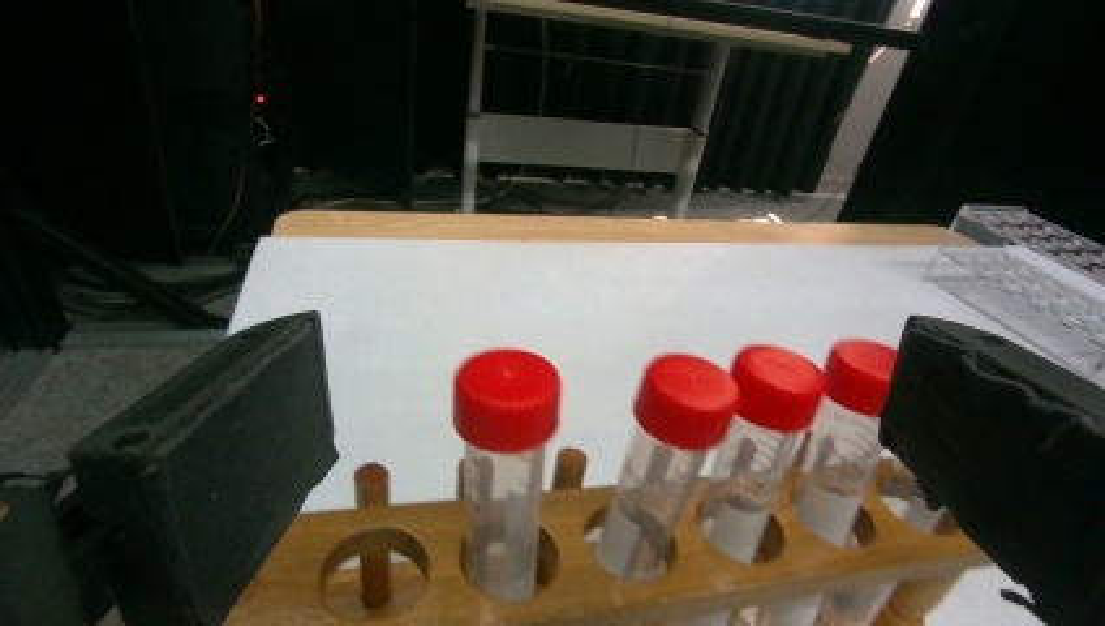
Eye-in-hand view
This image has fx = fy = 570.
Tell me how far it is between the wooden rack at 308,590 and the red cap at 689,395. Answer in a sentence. It's about 88 mm.
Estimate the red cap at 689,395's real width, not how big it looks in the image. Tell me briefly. Close to 17 mm.
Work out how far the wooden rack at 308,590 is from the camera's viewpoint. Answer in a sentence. That's 116 mm.
